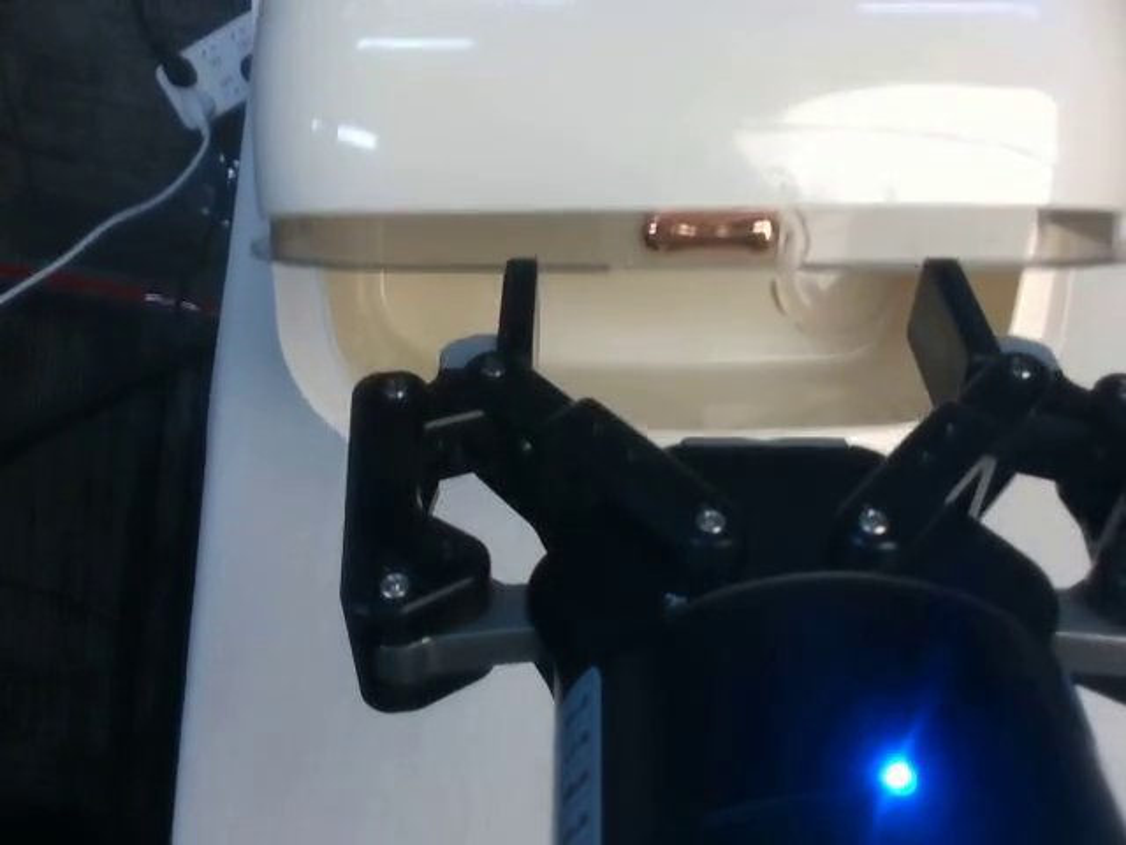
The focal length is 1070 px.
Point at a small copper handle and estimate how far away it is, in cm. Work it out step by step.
Position in the image: (711, 231)
Endpoints: (641, 232), (778, 232)
Span in the image = 778 - 641 = 137 px
Physical span ≈ 4.4 cm
Distance = focal length × physical span / span in the image = 1070 × 4.4 / 137 = 34.4 cm
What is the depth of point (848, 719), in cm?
10.8
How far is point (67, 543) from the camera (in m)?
1.442
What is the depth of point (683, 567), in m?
0.133
